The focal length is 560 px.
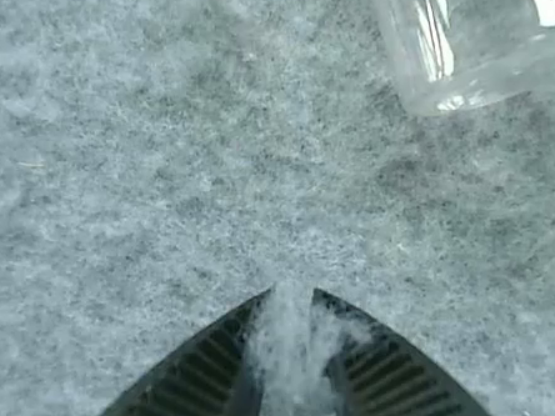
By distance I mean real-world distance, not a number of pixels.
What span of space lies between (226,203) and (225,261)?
0.047 feet

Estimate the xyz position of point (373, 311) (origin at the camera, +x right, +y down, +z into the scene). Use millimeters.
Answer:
(23, 25, 133)

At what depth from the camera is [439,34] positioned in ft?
0.454

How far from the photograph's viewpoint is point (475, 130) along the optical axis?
13.5 cm

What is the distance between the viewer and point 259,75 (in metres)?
0.142

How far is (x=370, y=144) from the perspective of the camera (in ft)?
0.450

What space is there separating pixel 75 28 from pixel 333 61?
0.215ft

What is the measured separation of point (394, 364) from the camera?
0.347 feet

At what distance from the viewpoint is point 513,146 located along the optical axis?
134 mm

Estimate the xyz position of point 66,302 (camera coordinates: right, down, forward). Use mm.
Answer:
(-51, 23, 141)

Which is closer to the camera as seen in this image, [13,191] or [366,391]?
[366,391]

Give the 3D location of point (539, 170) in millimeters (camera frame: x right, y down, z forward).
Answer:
(63, -9, 133)

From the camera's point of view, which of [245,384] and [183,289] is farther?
[183,289]

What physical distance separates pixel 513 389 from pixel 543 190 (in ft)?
0.156

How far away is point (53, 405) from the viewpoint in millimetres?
139

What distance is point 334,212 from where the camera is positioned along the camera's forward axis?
136mm

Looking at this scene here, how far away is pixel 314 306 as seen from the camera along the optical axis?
0.124 m

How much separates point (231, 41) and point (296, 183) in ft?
0.128

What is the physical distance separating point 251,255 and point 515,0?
9.0cm

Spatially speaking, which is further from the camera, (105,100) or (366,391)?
(105,100)

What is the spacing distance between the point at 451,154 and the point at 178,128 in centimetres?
6.7
